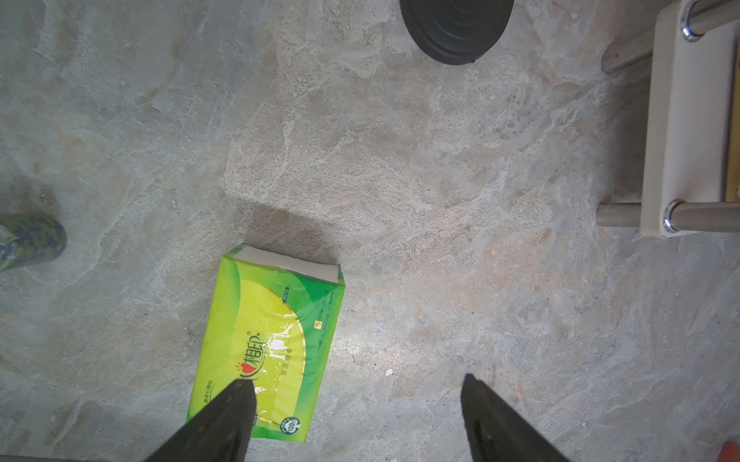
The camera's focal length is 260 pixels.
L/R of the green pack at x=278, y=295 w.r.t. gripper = Left.
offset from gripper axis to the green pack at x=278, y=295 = Left by 6.0 centimeters, down by 3.0 centimeters.
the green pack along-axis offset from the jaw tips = 9.1 centimeters.
